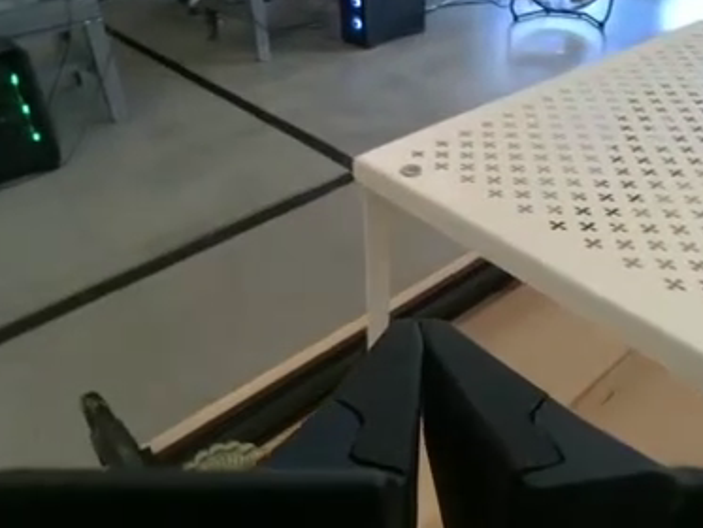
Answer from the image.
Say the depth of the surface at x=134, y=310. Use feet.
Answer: Roughly 5.8 feet.
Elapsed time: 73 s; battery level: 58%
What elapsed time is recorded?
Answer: 73 s
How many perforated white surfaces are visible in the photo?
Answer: One
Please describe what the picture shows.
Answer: The picture shows a dark gripper in front of a white table with cross-shaped perforations, with a grey floor marked by dark lines and some equipment with small lights in the background.
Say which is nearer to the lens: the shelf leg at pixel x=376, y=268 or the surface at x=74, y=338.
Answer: The shelf leg at pixel x=376, y=268.
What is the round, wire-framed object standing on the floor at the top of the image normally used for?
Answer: It appears to be a fan, which is normally used to circulate air.
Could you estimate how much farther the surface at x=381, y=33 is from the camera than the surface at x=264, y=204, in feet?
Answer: Roughly 4.3 feet.
